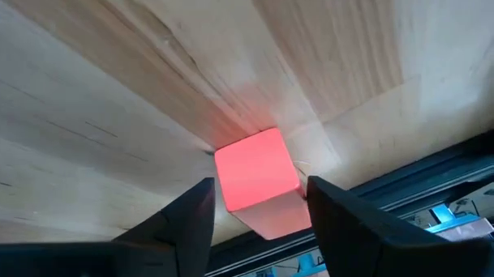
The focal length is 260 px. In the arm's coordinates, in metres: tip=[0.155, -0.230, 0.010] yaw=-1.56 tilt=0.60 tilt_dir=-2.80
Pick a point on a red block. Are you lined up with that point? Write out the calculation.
Red block: pixel (262, 189)
Spot straight below the gripper: (264, 186)
Gap right in the image ≈ -0.003 m
Gap up in the image ≈ 0.008 m
Image right, in the arm's axes = (cos(yaw), sin(yaw)) = (cos(-1.56), sin(-1.56)) = (0.011, -1.000)
Image up, in the arm's axes = (-sin(yaw), cos(yaw)) = (1.000, 0.011)
Move = gap right * image right + gap up * image up = -0.003 * (0.011, -1.000) + 0.008 * (1.000, 0.011) = (0.008, 0.003) m
Goal = tip + move = (0.155, -0.230) + (0.008, 0.003) = (0.163, -0.227) m
Length of the move = sqrt(0.008^2 + 0.003^2) = 0.009 m
Lined up (within 0.02 m)? 0.009 < 0.02, so yes
